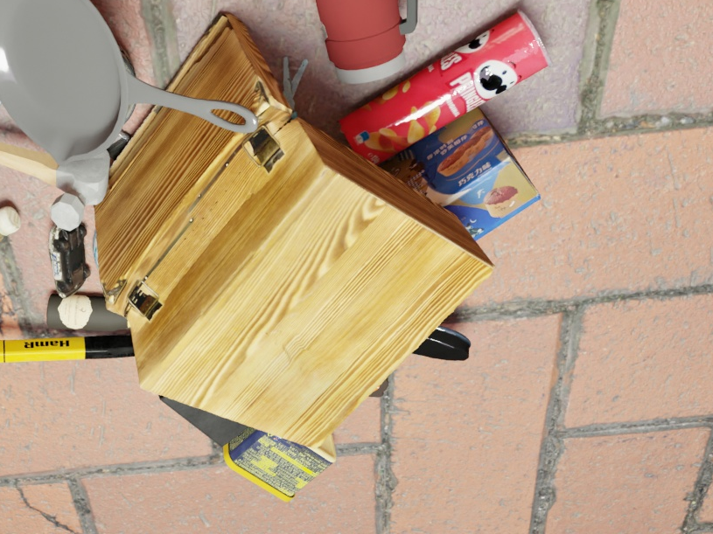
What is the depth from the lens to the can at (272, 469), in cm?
118.2
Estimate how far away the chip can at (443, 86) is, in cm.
90.1
